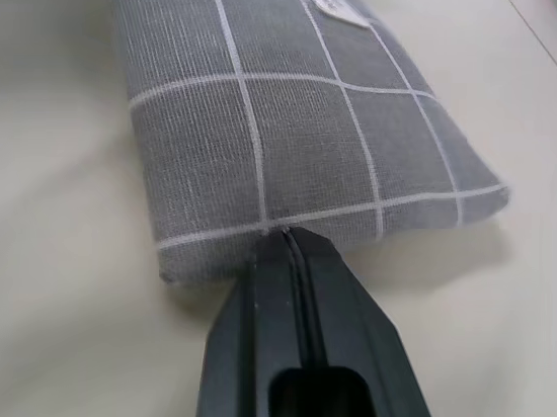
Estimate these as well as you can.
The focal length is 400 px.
Input: How far from the point at 167,162 is the point at 500,374, in m?
Output: 0.112 m
Input: Does the camera see the point at 167,162 from a shorter distance than the point at 500,374?
Output: Yes
Input: The point at 276,215 or the point at 299,304: which one is farther away from the camera?
Output: The point at 276,215
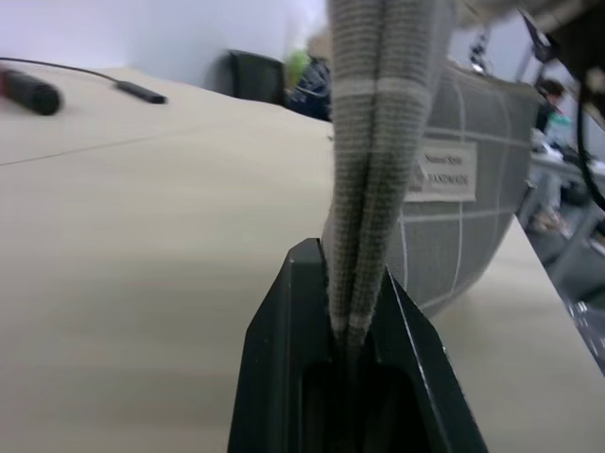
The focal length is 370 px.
Input: How far from the point at 495,203 is the point at 460,168, in m?
Output: 0.035 m
Input: Does the camera see the point at 495,203 from a shorter distance than the point at 279,278?
Output: No
Input: The point at 303,292 or the point at 459,104: which one is farther away from the camera?
Output: The point at 459,104
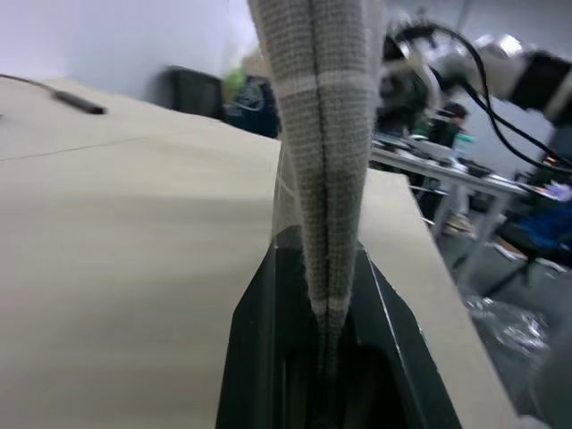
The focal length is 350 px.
Input: How far from the point at 542,101 is the point at 425,370, in m?
Output: 0.407 m
Input: Does the camera see the point at 556,71 from a shorter distance than the point at 487,393?
Output: No
Input: The point at 542,101 or the point at 425,370: which one is farther away from the camera?
Output: The point at 542,101
